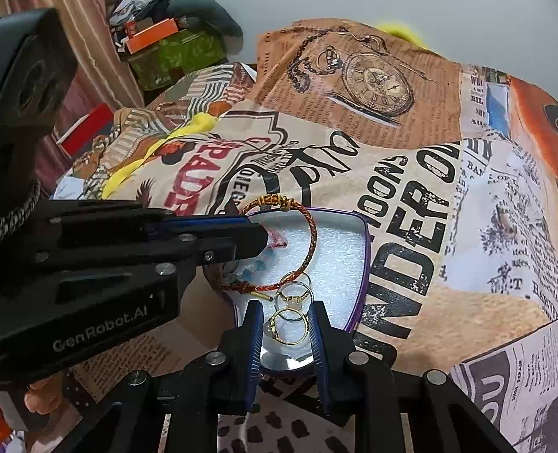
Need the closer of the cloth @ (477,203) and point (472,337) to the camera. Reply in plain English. Point (472,337) is in front.
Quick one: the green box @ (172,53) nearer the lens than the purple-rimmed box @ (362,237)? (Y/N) N.
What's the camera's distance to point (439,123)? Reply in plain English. It's roughly 33.3 centimeters from the lens.
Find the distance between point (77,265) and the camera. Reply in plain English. Roughly 6.5 centimeters.
